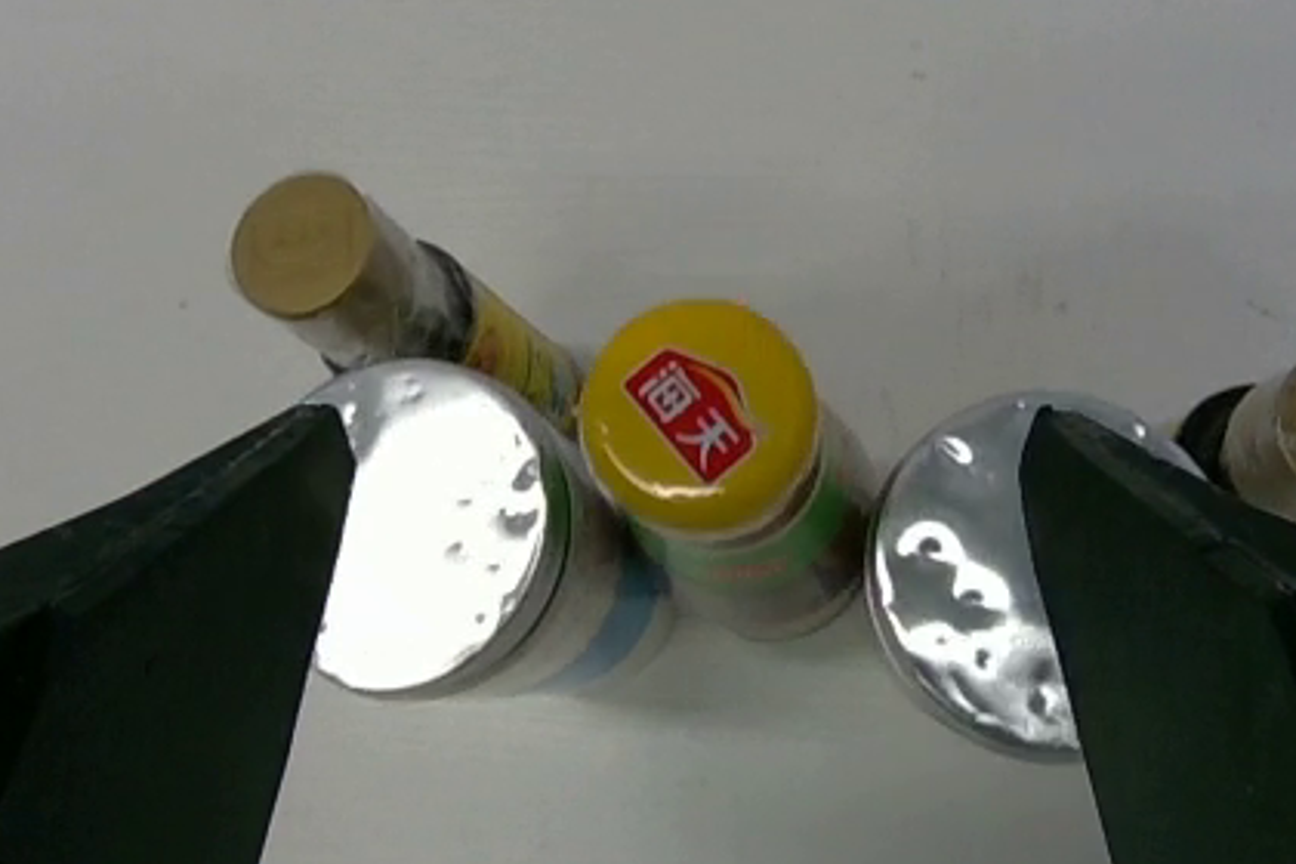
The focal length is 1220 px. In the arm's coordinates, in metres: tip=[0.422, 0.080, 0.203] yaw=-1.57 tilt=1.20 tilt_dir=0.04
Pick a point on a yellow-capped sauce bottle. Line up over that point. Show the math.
Yellow-capped sauce bottle: pixel (739, 482)
Spot straight below the gripper: (692, 456)
Offset right in the picture ≈ 0.006 m
Offset up in the picture ≈ -0.003 m
Picture right, in the arm's axes = (cos(yaw), sin(yaw)) = (cos(-1.57), sin(-1.57)) = (0.001, -1.000)
Picture up, in the arm's axes = (-sin(yaw), cos(yaw)) = (1.000, 0.001)
Move = offset right * picture right + offset up * picture up = 0.006 * (0.001, -1.000) + (-0.003) * (1.000, 0.001) = (-0.003, -0.006) m
Target = tip + move = (0.422, 0.080) + (-0.003, -0.006) = (0.419, 0.074) m
Distance to move = sqrt((-0.003)^2 + (-0.006)^2) = 0.007 m
Lined up already (within 0.02 m)? 0.007 < 0.02, so yes
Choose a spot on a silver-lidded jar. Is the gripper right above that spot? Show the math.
Silver-lidded jar: pixel (492, 578)
Spot straight below the gripper: (692, 456)
Offset right in the picture ≈ -0.039 m
Offset up in the picture ≈ -0.011 m
Picture right, in the arm's axes = (cos(yaw), sin(yaw)) = (cos(-1.57), sin(-1.57)) = (0.001, -1.000)
Picture up, in the arm's axes = (-sin(yaw), cos(yaw)) = (1.000, 0.001)
Move = offset right * picture right + offset up * picture up = -0.039 * (0.001, -1.000) + (-0.011) * (1.000, 0.001) = (-0.011, 0.039) m
Target = tip + move = (0.422, 0.080) + (-0.011, 0.039) = (0.411, 0.119) m
Distance to move = sqrt((-0.011)^2 + 0.039^2) = 0.041 m
Lined up (within 0.02 m)? 0.041 >= 0.02, so no
